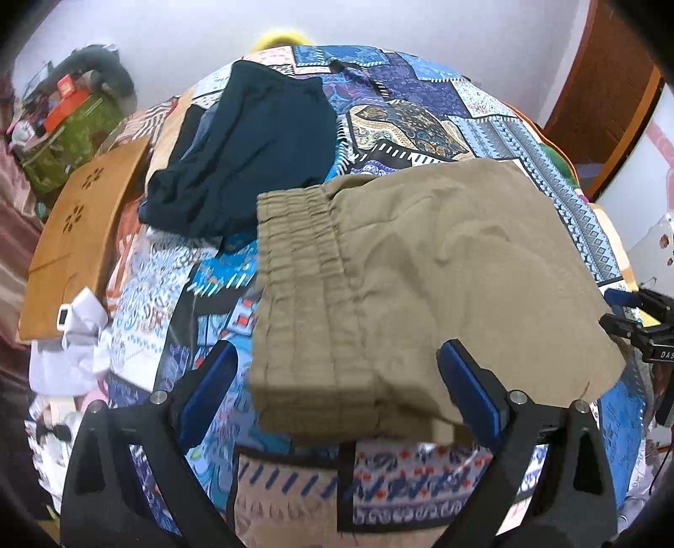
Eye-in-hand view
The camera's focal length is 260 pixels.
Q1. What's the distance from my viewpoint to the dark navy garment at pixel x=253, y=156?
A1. about 0.309 meters

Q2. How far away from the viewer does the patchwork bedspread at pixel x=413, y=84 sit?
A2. about 0.473 meters

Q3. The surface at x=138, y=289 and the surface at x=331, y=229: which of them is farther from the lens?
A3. the surface at x=138, y=289

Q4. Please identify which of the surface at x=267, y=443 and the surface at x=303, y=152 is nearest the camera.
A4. the surface at x=267, y=443

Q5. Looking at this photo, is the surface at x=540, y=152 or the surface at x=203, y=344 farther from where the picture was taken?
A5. the surface at x=540, y=152

